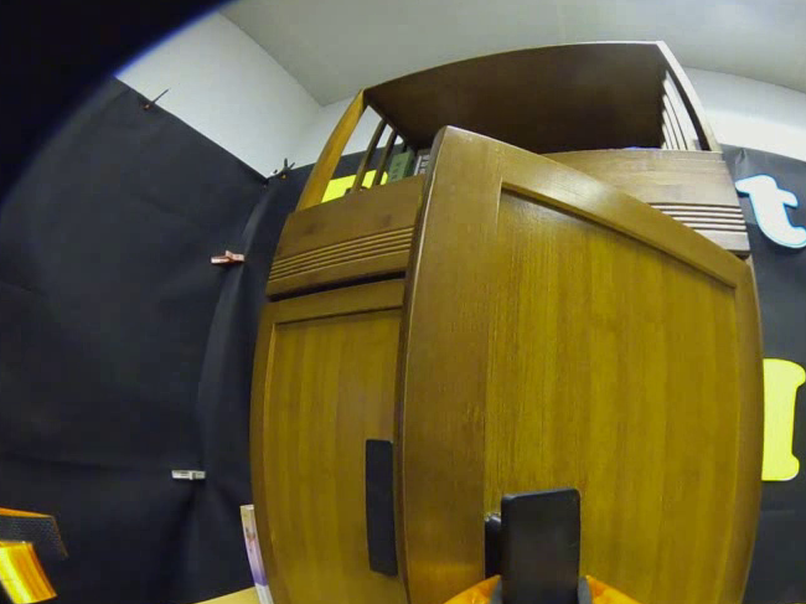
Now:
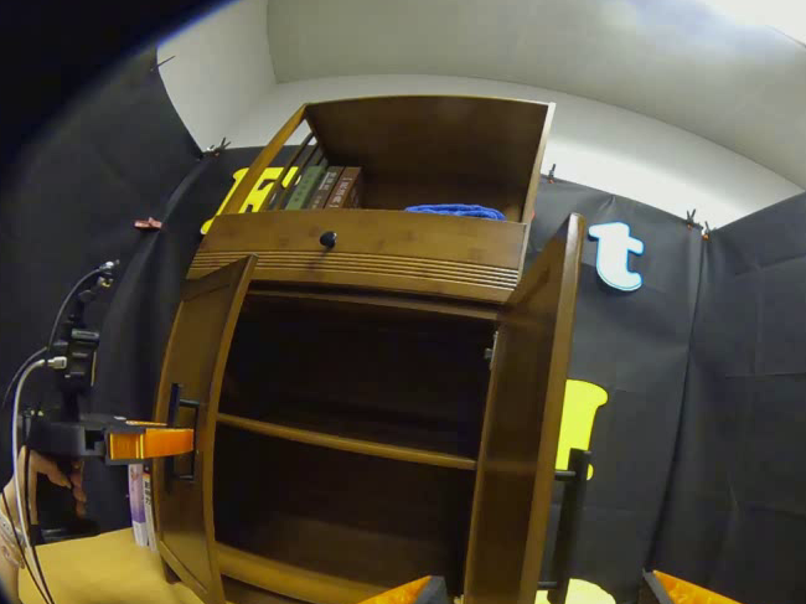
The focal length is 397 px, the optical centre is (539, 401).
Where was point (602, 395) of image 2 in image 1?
[800, 373]
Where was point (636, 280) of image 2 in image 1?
[803, 236]
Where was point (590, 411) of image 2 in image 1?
[791, 393]
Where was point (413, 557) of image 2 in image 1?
hidden
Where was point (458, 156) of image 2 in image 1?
[569, 116]
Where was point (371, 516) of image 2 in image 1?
hidden
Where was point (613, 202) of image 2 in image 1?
[745, 155]
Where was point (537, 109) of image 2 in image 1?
[643, 48]
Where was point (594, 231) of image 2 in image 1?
[742, 186]
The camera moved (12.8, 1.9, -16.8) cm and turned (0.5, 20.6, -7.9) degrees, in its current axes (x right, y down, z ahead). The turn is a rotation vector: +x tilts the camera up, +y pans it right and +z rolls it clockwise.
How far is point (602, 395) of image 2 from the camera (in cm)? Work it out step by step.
Match in image 1: (800, 373)
Lens distortion: too large to triangulate
Depth ≈ 117.1 cm
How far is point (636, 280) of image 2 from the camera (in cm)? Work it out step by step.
Match in image 1: (803, 236)
Lens distortion: too large to triangulate
Depth ≈ 119.6 cm
